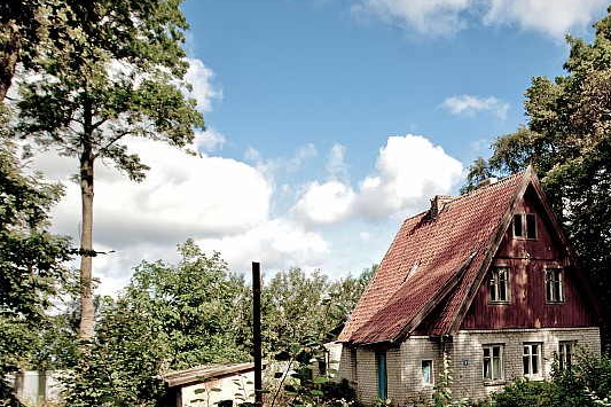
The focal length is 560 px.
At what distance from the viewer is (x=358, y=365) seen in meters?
22.8

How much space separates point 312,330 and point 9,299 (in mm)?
5069

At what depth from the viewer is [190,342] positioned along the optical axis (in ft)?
65.8

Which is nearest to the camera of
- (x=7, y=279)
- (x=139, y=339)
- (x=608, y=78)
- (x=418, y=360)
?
(x=7, y=279)

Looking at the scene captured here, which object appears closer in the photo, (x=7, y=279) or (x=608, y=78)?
(x=7, y=279)

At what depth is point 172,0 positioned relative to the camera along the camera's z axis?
1946 centimetres

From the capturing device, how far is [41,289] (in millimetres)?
7691

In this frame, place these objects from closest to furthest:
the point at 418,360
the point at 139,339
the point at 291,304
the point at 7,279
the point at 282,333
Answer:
the point at 282,333, the point at 7,279, the point at 139,339, the point at 418,360, the point at 291,304

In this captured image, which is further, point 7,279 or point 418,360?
point 418,360

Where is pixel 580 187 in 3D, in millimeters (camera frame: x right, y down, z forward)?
(12710, -728, 25335)

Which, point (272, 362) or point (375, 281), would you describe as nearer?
point (272, 362)

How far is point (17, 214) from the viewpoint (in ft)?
26.5

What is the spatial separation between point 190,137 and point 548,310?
1543 cm

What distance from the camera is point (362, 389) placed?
72.5 ft

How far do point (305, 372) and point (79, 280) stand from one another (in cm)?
1023

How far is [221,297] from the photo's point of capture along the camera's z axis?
20.8 metres

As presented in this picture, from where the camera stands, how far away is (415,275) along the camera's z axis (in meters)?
22.9

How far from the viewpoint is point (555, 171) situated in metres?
25.1

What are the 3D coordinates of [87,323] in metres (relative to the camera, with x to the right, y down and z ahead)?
(-6.82, 3.80, 17.75)

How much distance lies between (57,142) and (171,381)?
10.5 m

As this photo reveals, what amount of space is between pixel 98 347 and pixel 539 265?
19239 mm

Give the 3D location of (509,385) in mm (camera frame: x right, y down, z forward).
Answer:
(7313, 6536, 19392)

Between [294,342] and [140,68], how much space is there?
18.2 metres
